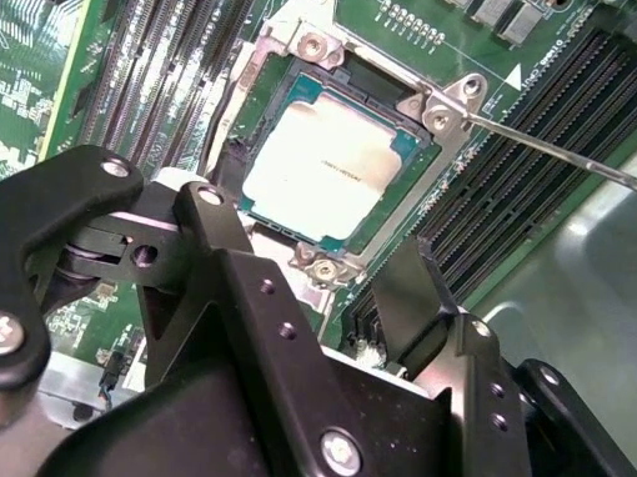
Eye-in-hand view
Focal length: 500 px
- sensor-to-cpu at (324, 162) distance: 16.3 cm
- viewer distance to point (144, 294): 10.8 cm
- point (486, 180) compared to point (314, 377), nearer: point (314, 377)
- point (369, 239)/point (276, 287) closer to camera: point (276, 287)
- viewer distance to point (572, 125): 16.5 cm
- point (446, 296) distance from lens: 12.8 cm
